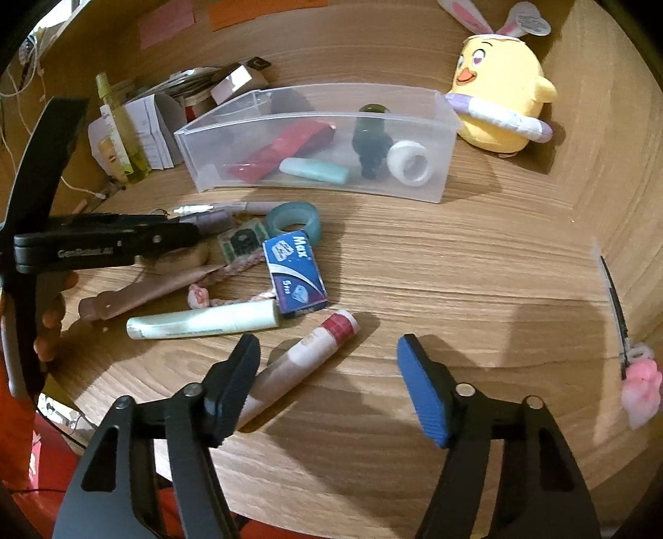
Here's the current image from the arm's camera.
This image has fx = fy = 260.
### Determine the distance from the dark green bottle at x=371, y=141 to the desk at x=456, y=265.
10.8cm

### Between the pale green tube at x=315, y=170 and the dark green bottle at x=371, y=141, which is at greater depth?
the pale green tube

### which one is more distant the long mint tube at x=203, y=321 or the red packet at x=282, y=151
the red packet

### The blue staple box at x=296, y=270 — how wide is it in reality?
2.7cm

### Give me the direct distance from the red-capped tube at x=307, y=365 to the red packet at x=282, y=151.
17.1cm

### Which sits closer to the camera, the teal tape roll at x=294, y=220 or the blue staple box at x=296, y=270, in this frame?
the blue staple box

